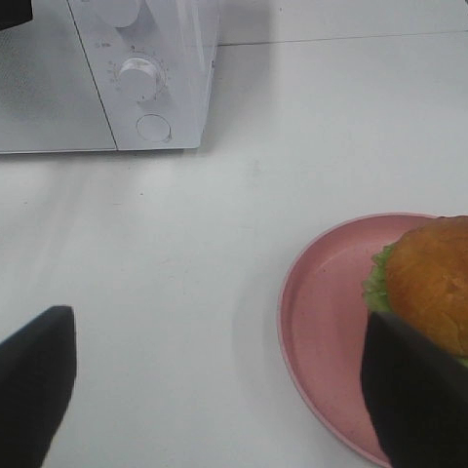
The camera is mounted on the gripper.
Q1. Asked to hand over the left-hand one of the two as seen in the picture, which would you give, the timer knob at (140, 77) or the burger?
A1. the timer knob

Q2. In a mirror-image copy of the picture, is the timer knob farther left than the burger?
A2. no

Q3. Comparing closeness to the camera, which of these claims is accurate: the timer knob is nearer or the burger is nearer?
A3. the burger is nearer

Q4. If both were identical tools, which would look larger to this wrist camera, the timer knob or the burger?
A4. the burger

